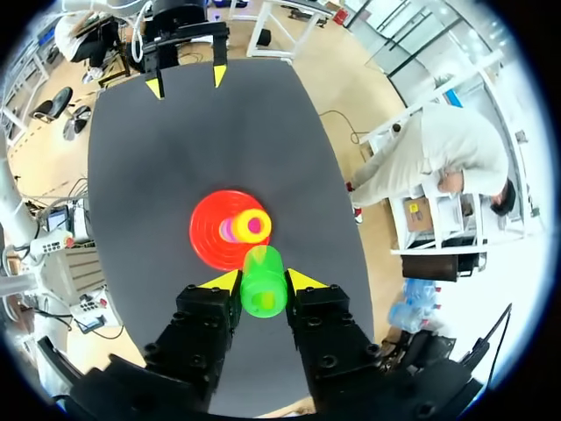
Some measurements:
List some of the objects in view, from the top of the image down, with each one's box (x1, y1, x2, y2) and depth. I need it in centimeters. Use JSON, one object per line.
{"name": "red plate", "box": [189, 190, 270, 271], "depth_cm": 35.9}
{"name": "cardboard box", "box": [403, 197, 433, 232], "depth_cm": 122.3}

